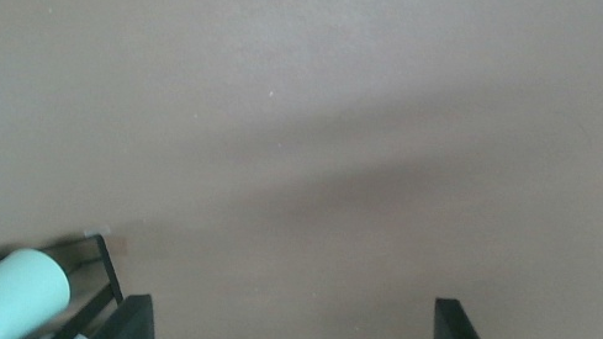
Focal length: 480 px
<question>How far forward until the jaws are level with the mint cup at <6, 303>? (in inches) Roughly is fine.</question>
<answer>10</answer>
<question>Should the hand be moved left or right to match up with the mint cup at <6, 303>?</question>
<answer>left</answer>
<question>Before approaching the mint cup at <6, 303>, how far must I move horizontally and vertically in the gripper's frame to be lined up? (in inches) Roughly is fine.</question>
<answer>11 left / 5 down</answer>
